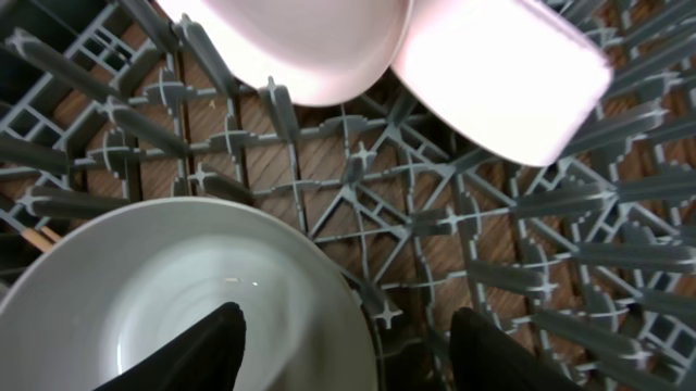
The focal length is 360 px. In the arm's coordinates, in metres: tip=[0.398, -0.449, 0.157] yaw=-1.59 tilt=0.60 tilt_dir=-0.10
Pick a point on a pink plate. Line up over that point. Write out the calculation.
Pink plate: pixel (322, 43)
Spot straight below the gripper: (335, 277)
Gap right in the image ≈ -0.009 m
Gap up in the image ≈ 0.121 m
Image right, in the arm's axes = (cos(yaw), sin(yaw)) = (cos(-1.59), sin(-1.59)) = (-0.019, -1.000)
Image up, in the arm's axes = (-sin(yaw), cos(yaw)) = (1.000, -0.019)
Move = gap right * image right + gap up * image up = -0.009 * (-0.019, -1.000) + 0.121 * (1.000, -0.019) = (0.121, 0.007) m
Target = tip + move = (0.398, -0.449) + (0.121, 0.007) = (0.519, -0.442) m
Length of the move = sqrt(0.121^2 + 0.007^2) = 0.121 m
Lined up before the move (within 0.02 m)? 0.121 >= 0.02, so no
